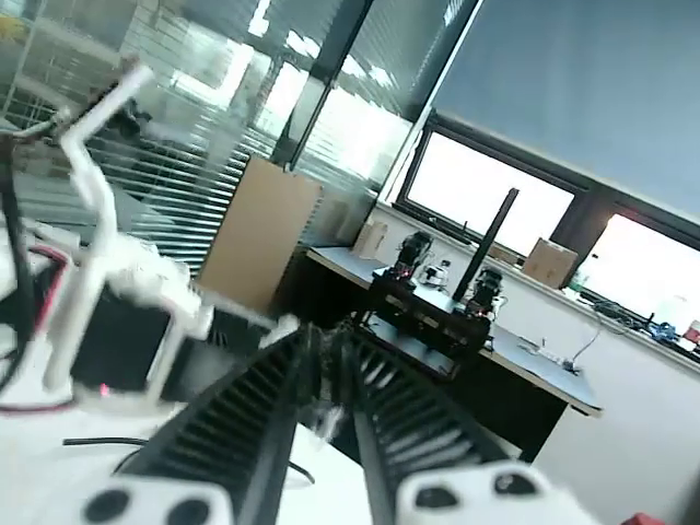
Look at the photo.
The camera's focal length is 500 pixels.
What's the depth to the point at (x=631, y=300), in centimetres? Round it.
203 centimetres

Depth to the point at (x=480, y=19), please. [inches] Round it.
84 inches

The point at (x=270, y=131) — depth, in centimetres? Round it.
121 centimetres

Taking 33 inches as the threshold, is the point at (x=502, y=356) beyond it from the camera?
Yep

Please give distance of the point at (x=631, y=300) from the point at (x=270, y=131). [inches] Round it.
65 inches

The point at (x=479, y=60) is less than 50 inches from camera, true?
Nope

